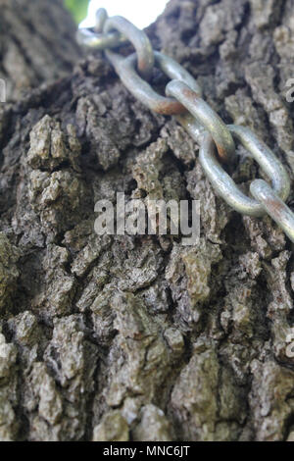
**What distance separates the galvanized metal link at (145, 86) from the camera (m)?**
The depth is 0.247 m.

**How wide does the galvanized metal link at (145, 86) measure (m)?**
I'd say 0.021 m.

